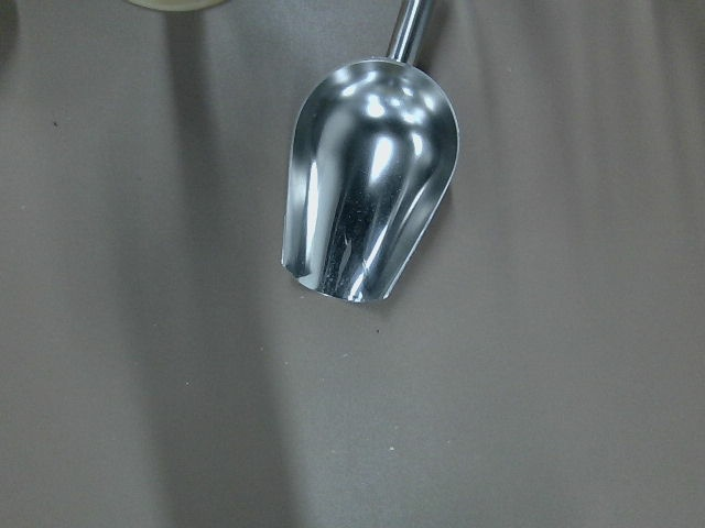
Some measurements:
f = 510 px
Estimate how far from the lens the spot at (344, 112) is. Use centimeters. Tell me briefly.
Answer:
Estimated at 29.8 centimetres.
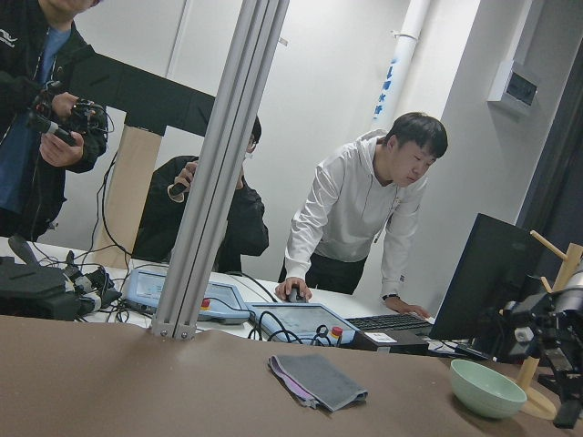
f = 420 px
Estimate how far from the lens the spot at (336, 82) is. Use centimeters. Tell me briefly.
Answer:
Estimated at 282.9 centimetres.
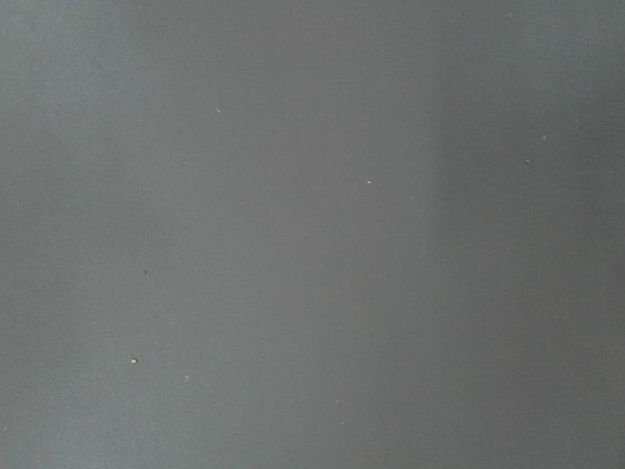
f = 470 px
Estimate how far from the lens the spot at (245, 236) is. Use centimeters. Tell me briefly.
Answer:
Estimated at 32.1 centimetres.
